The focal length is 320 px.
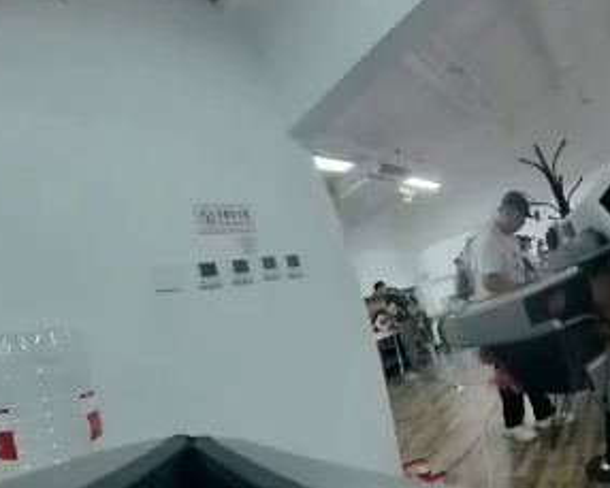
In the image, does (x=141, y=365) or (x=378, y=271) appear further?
(x=378, y=271)

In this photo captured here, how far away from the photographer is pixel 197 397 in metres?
0.865

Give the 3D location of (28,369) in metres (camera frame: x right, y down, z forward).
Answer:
(-0.495, 0.234, 0.414)

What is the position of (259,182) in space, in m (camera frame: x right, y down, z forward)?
(-0.190, -0.272, 1.413)

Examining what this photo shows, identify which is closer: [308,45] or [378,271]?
[308,45]

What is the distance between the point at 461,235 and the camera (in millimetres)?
6716

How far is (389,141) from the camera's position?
206.02 inches

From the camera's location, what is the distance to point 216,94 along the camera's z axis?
148.0 cm

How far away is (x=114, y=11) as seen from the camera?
4.250 feet

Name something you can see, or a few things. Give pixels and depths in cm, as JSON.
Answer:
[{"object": "bottle", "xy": [35, 399], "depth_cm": 40.0}]

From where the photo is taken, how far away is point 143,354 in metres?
0.800

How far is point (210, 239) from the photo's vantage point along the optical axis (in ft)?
3.666

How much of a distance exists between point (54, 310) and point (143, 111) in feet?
2.866

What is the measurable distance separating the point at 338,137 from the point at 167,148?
150.92 inches

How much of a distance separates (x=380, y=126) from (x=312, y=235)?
378.4 centimetres

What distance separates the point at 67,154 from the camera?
85.7 centimetres

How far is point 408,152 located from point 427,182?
0.589 m

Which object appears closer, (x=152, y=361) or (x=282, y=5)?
(x=152, y=361)
